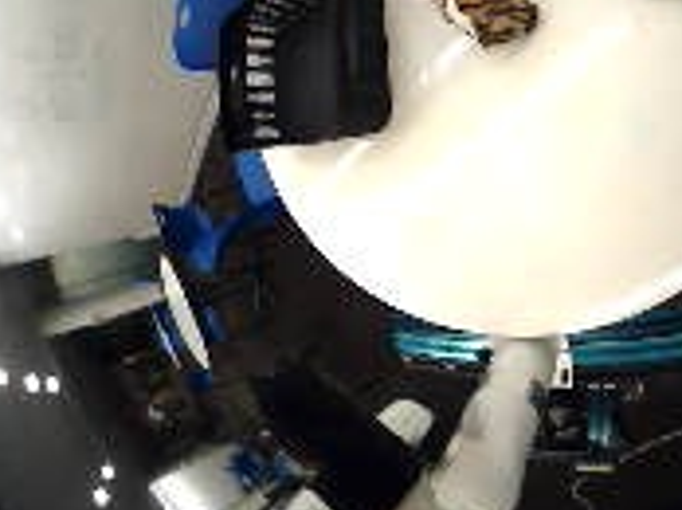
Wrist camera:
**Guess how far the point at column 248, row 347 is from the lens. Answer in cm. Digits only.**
365.9

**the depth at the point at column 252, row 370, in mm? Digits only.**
3872

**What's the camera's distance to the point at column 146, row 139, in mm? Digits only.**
2394

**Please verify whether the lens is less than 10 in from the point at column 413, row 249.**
no

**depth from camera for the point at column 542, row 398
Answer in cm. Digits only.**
31.2

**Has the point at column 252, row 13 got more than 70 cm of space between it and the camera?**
no

